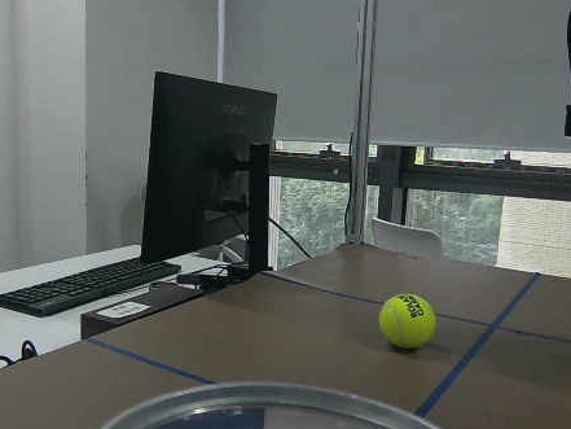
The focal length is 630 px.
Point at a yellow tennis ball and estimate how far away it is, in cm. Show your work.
Pixel: (405, 316)
Opposite edges: (380, 321), (435, 321)
Apparent span = 435 − 380 = 55 px
True span ≈ 6.8 cm
Distance = focal length × true span ÷ apparent span = 630 × 6.8 ÷ 55 = 77.9 cm
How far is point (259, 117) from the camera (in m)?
1.390
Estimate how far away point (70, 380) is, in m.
0.668
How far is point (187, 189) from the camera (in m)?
1.142
